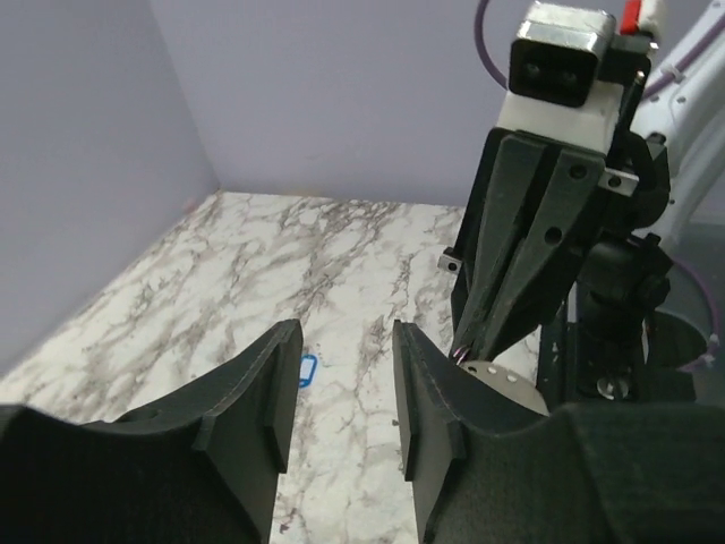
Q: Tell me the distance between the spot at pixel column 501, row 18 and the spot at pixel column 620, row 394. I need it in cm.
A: 52.5 cm
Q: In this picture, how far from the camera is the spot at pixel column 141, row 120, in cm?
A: 80.6 cm
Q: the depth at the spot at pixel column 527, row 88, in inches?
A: 8.8 in
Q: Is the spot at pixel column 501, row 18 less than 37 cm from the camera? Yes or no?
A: no
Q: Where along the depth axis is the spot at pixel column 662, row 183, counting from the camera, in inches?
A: 13.0 in
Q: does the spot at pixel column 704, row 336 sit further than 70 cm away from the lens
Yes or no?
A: no
